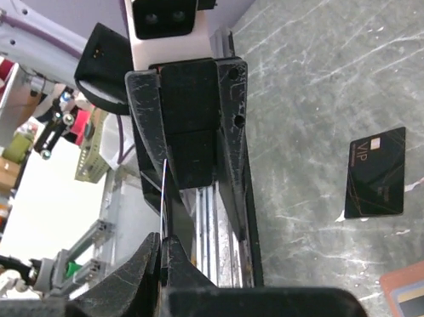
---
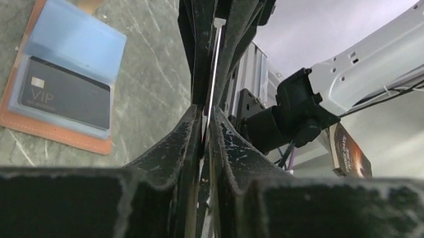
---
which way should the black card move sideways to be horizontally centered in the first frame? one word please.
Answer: left
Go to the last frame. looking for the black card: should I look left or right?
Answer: left
